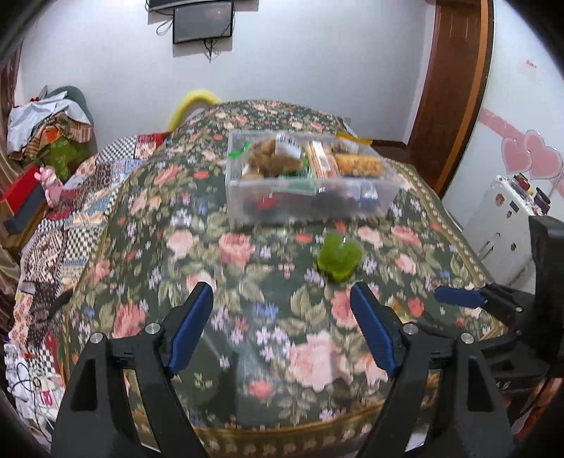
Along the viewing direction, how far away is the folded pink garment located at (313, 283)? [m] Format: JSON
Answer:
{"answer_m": null}
What's the distance to the point at (230, 197) from the camera position? [m] Format: JSON
Answer:
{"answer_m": 0.246}
How much distance separates the camera from the box located at (310, 197)? [m] Format: JSON
Answer:
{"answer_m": 0.273}
